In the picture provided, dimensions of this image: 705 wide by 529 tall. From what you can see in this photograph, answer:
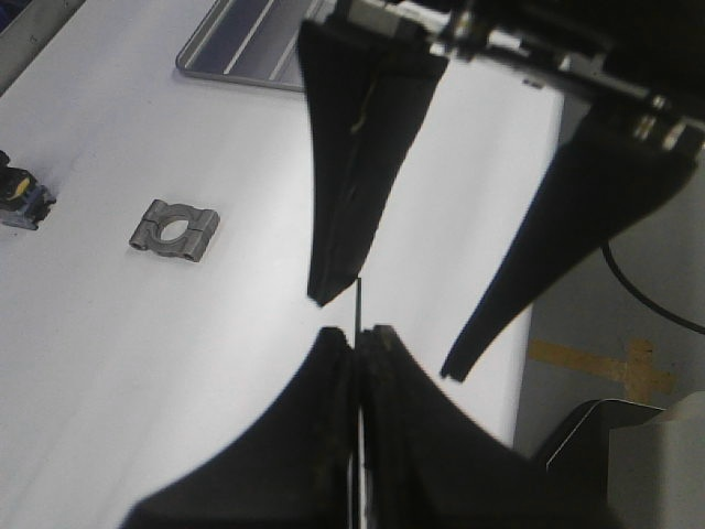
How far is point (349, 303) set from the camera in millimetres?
340

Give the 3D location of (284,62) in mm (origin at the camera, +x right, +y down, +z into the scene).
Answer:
(-59, -154, 467)

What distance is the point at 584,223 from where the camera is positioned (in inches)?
4.78

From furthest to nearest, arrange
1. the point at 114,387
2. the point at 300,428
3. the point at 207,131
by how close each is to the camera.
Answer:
the point at 207,131 → the point at 114,387 → the point at 300,428

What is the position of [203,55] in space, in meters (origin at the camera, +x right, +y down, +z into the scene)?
(-0.132, -0.164, 0.481)

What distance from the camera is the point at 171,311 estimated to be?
35.2 cm

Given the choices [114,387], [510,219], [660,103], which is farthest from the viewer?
[510,219]

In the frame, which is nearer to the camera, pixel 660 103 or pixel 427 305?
pixel 660 103

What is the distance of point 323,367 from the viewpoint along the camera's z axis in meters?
0.093

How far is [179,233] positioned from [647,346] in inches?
36.07

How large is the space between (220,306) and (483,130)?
226mm

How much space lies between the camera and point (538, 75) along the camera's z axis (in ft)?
0.398

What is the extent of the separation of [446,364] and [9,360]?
0.317 meters

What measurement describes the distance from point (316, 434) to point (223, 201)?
0.342 meters

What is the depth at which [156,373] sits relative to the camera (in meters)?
0.330

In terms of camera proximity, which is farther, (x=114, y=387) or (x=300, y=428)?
(x=114, y=387)

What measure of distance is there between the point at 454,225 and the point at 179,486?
316 mm

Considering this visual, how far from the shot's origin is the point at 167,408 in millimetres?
318

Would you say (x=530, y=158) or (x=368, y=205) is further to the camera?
(x=530, y=158)

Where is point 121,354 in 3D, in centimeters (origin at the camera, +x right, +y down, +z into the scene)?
(-14.4, 7.0, 33.9)

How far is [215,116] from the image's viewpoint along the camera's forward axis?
0.445 metres

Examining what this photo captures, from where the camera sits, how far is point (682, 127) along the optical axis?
112 mm
